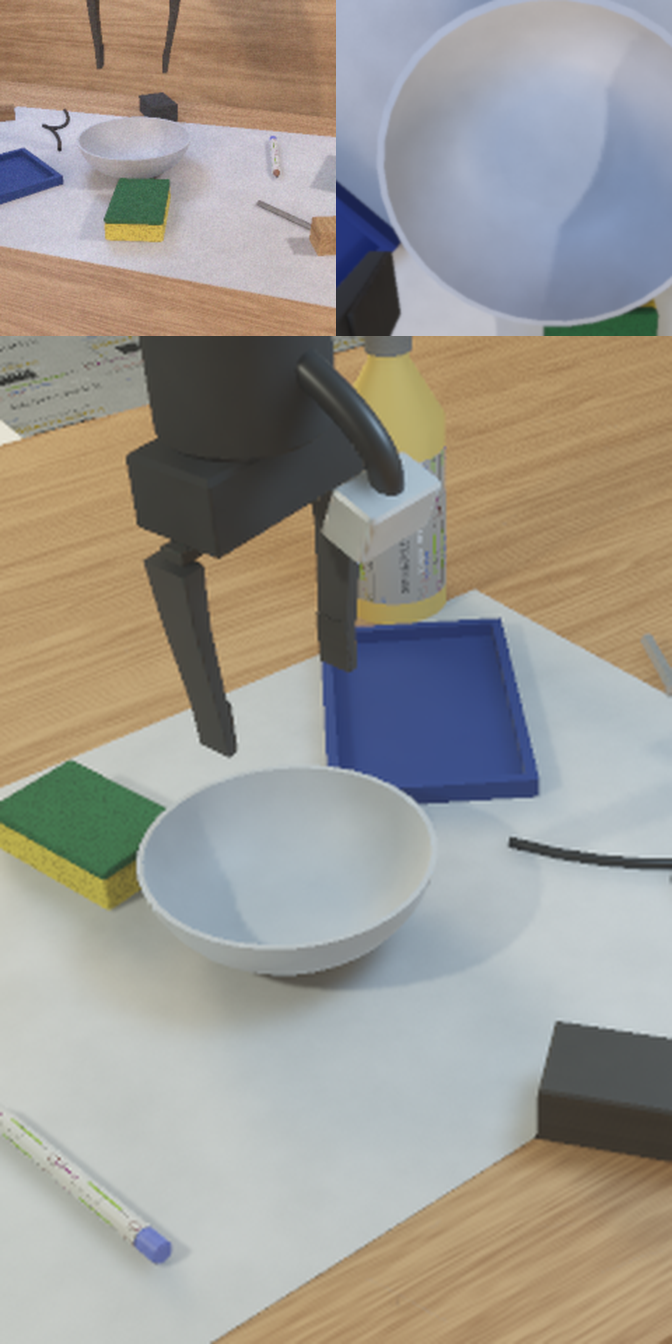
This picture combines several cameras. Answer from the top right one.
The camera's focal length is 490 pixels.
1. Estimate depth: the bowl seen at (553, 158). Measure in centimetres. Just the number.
24.8
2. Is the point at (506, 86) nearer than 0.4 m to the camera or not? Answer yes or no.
yes
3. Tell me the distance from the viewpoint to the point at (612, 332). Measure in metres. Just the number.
0.250
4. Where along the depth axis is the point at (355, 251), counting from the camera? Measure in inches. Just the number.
11.1
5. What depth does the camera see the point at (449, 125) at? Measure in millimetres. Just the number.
239
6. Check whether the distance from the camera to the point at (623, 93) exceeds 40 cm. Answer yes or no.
no
